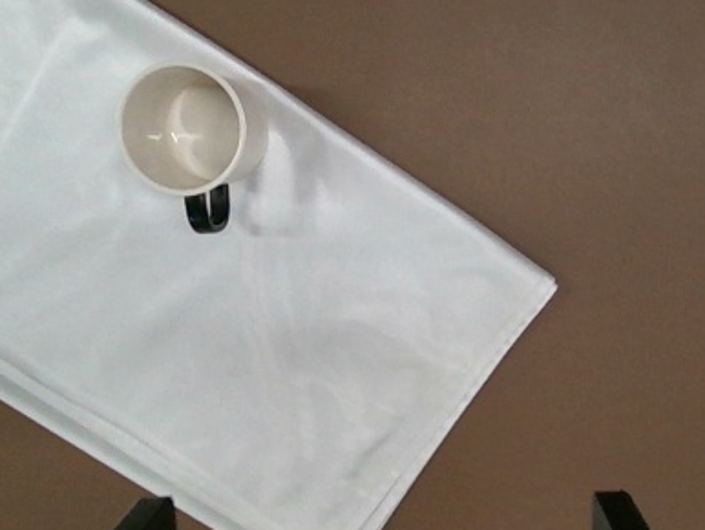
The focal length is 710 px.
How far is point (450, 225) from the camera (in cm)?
57.7
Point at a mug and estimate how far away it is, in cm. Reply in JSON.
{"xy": [192, 132], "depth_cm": 57.4}
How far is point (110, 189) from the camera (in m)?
0.582
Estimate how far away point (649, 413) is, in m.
0.597
